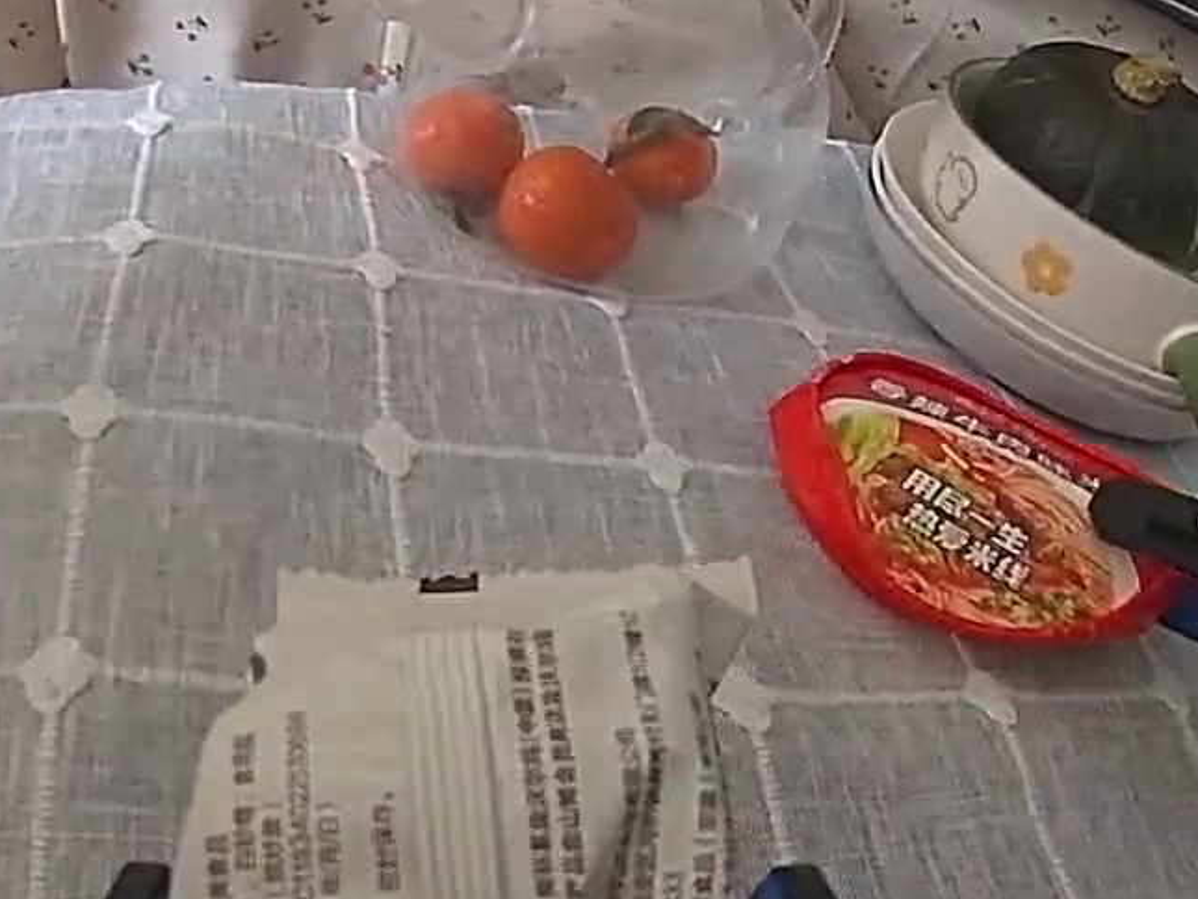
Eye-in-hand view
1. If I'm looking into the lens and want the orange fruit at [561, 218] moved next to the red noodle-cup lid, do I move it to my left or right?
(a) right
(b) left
b
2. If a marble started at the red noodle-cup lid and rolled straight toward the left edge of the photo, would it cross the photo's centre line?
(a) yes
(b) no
a
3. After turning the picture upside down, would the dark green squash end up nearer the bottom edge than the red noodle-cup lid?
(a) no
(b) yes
b
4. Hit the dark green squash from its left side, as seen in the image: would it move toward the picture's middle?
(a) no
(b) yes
a
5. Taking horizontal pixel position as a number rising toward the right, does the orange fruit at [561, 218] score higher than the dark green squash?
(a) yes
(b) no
b
